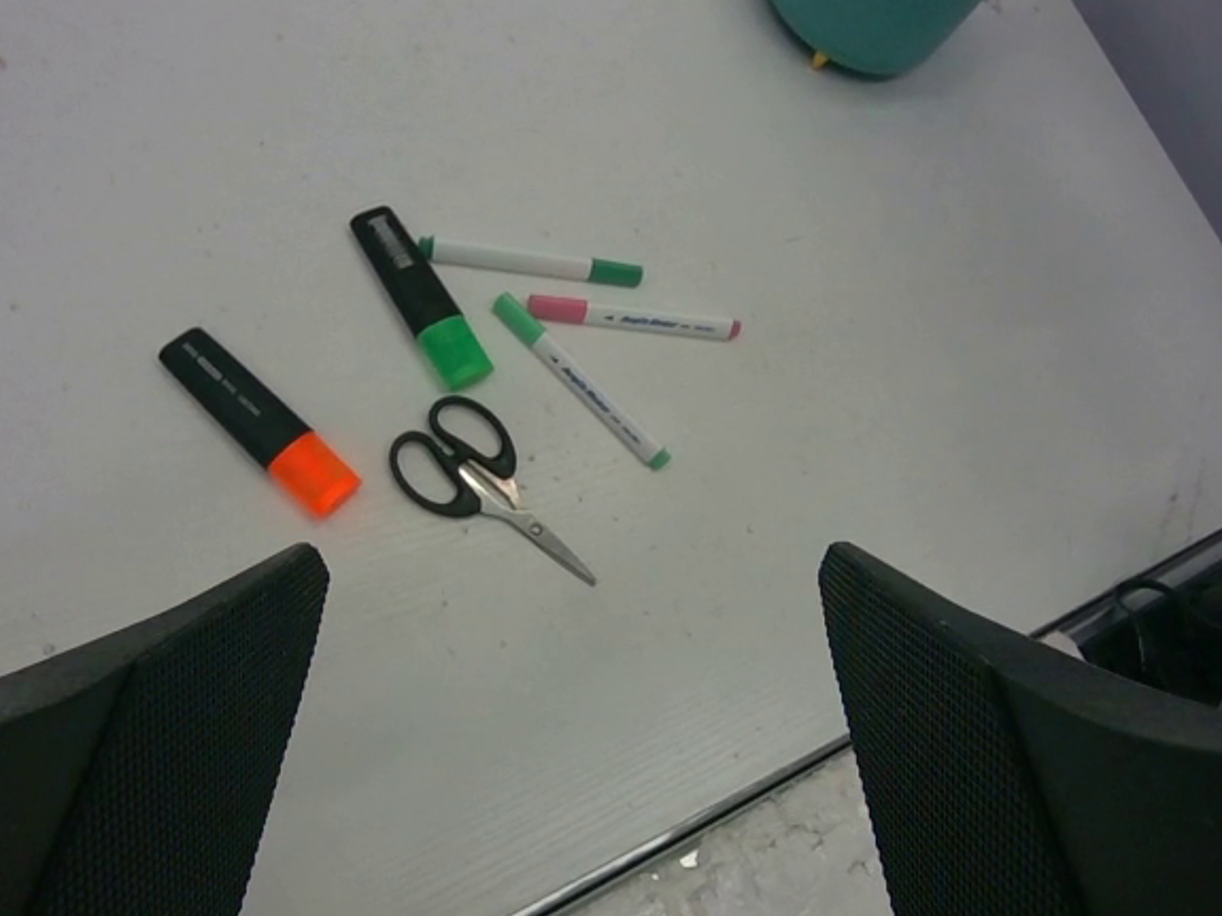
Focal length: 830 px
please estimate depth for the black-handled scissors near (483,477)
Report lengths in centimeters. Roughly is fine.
about 40cm

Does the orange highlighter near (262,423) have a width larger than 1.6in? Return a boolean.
false

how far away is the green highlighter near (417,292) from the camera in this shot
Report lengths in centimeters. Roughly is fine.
about 41cm

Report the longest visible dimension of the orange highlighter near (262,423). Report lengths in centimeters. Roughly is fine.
about 11cm

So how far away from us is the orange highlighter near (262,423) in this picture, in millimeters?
about 364mm

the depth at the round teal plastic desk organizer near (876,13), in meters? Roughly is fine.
about 0.52m

